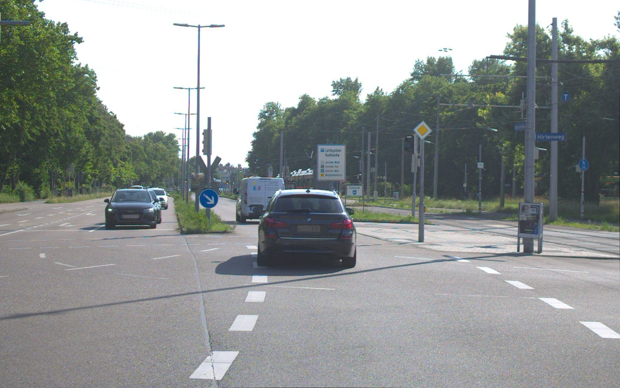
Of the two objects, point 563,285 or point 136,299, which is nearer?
point 136,299

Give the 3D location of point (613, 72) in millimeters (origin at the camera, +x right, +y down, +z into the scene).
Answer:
(20429, -7816, 74033)

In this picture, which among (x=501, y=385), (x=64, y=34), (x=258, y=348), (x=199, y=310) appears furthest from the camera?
(x=64, y=34)

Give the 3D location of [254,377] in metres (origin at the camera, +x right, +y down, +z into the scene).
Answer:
(-0.43, 1.52, 9.04)

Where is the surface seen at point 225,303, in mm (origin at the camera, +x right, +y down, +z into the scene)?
(-1103, 1508, 14862)

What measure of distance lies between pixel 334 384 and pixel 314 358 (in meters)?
1.42

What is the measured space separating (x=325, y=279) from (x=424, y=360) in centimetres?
869

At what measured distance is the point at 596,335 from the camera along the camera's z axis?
1221 centimetres

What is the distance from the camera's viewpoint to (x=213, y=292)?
16434 millimetres

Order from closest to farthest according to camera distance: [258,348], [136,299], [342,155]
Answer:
1. [258,348]
2. [136,299]
3. [342,155]

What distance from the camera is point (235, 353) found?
33.8 ft

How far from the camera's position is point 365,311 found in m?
14.0

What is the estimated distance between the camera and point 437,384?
8893mm

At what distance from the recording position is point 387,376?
9.26 meters

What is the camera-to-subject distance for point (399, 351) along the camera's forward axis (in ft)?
35.0

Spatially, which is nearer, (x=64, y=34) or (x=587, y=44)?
(x=64, y=34)

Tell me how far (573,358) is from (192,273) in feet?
33.7

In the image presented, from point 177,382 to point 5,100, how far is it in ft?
226

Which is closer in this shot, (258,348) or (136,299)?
(258,348)

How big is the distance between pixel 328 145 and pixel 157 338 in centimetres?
6273

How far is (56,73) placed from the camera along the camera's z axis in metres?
72.2

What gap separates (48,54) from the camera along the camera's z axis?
67266 mm

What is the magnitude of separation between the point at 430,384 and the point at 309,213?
35.9 ft
